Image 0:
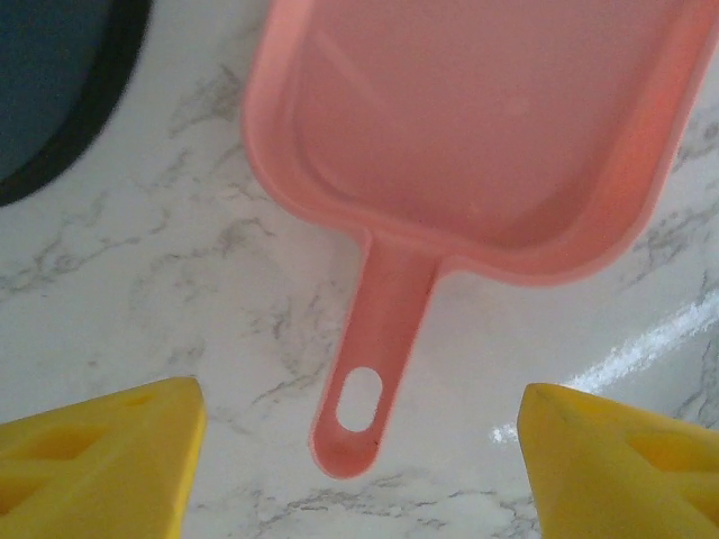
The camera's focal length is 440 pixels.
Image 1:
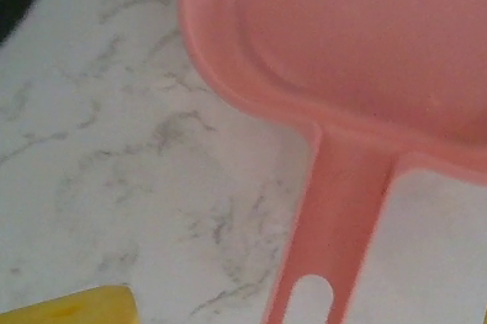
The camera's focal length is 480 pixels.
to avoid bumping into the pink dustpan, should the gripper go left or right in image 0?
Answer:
Left
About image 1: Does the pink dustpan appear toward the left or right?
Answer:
Right
